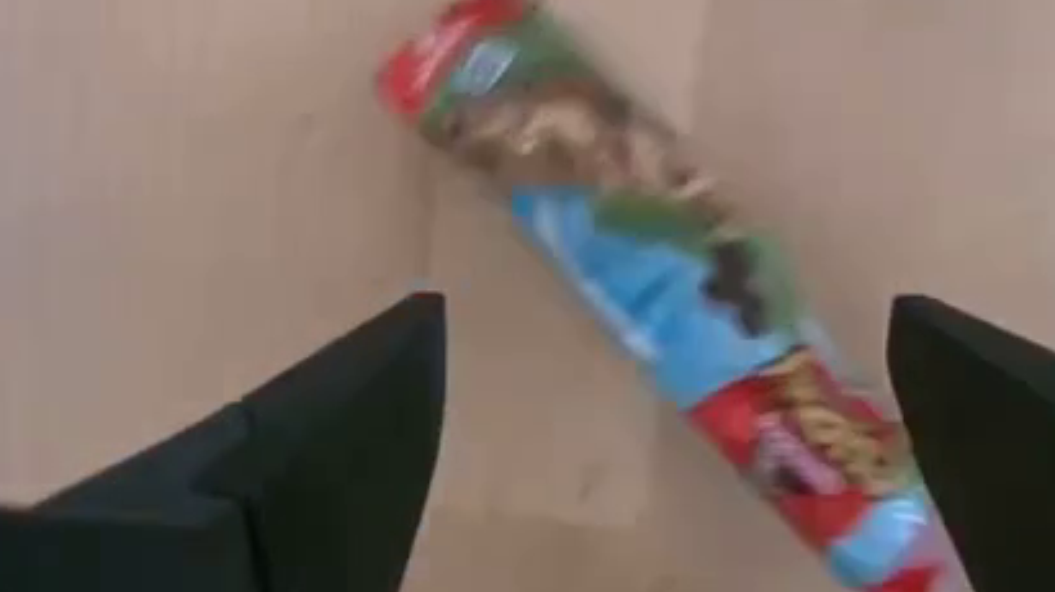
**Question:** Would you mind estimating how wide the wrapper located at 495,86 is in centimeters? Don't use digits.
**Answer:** Three centimetres.

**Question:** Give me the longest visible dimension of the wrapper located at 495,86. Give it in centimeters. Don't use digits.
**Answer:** Thirteen centimetres.

